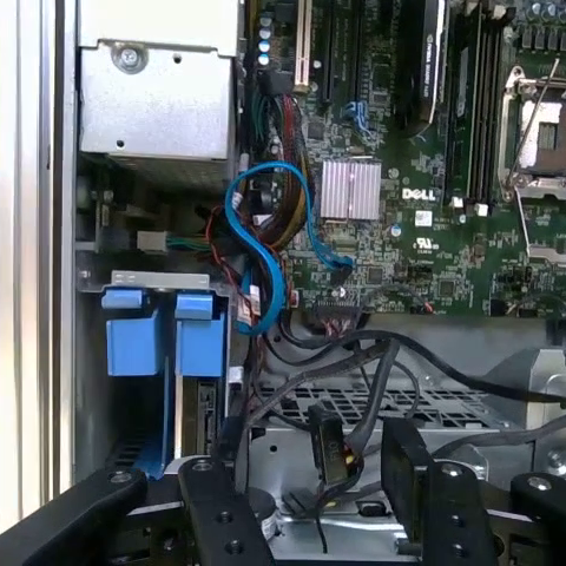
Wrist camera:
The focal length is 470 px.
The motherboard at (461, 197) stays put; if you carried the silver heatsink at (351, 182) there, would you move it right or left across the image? right
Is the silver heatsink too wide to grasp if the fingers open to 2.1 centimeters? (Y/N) Y
